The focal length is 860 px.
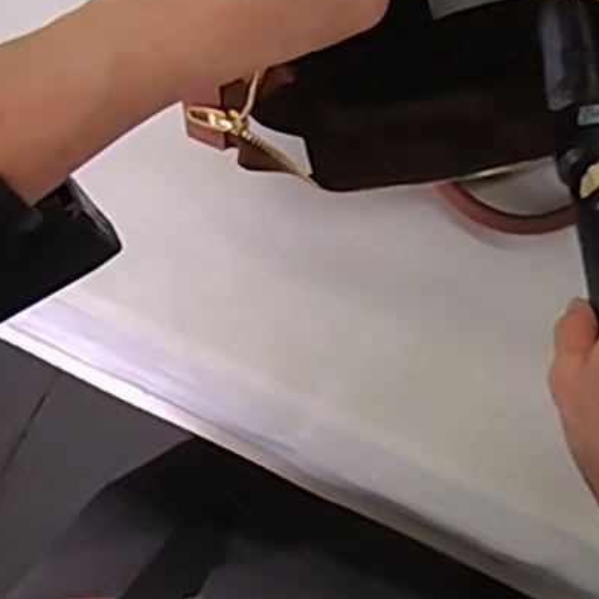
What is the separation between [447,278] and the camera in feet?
1.413

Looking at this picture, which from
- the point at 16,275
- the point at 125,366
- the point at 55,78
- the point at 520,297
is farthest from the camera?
the point at 125,366

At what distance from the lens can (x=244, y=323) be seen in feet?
1.473

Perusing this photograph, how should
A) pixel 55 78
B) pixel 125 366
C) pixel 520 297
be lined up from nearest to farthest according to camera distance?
pixel 55 78 → pixel 520 297 → pixel 125 366

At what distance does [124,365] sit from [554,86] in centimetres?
26.8

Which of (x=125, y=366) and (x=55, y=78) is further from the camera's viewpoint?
(x=125, y=366)

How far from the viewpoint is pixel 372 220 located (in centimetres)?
43.7

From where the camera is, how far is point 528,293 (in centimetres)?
41.8

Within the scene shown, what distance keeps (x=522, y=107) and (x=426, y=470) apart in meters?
0.201

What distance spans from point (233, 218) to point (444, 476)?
0.546ft

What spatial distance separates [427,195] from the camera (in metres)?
0.438

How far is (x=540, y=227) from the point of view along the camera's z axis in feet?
1.383

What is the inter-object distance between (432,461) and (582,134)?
0.572 feet

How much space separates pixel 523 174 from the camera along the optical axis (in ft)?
1.423

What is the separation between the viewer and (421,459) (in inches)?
16.73

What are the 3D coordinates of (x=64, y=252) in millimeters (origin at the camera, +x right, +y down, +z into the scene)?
(-82, -17, 322)

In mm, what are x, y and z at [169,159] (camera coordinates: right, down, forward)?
(-63, -70, 437)

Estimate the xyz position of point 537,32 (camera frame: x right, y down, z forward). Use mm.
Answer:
(132, -148, 456)

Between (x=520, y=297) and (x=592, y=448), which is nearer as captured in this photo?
(x=592, y=448)

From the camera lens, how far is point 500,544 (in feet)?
1.357

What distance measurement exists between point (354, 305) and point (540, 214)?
0.106 metres

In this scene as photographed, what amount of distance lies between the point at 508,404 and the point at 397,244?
98mm

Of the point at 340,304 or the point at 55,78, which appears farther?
the point at 340,304
